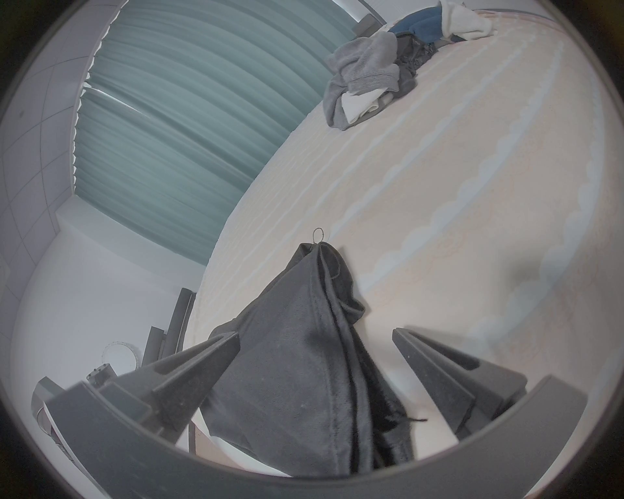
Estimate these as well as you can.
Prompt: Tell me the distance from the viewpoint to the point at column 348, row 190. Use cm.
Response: 20.0 centimeters

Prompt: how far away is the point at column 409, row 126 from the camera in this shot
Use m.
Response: 0.162 meters

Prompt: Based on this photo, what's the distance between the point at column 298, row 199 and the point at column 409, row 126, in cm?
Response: 21.4 centimeters

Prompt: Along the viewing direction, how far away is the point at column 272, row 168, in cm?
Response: 76.7 centimeters

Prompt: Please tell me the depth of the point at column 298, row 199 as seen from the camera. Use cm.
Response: 30.7 centimeters

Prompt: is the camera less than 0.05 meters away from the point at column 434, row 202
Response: nope

